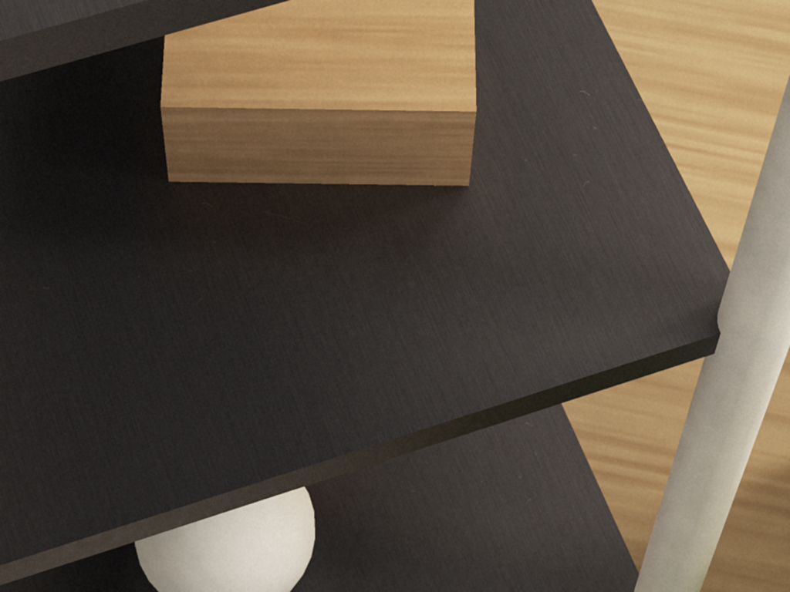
[request] From the camera's point of view, how much farther is the block @ [324, 95] than pixel [188, 24]?
[reply] 179 millimeters
[request] Estimate the camera's range to pixel [286, 515].
[reply] 712 millimeters
[request] Could you estimate how far pixel [549, 100] is from the camera?
[reply] 613 millimeters
[request] Out of pixel [387, 560] and pixel [224, 281], which is closer in?
[reply] pixel [224, 281]
[request] please estimate depth for pixel [587, 522]
[reply] 767 millimeters
[request] How far is the block @ [324, 95] located from pixel [286, 515]?
[reply] 185 millimeters
[request] Is distance camera to pixel [146, 543] smaller than 900 millimeters? (yes/no)
[reply] yes
